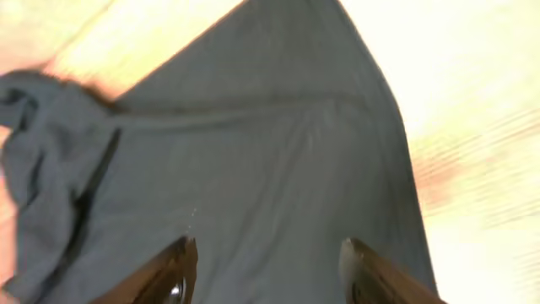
Measured along the approach axis, the fingertips are short of the dark fabric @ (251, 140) by 8 inches.
To center on the dark fabric, the arm must translate left.
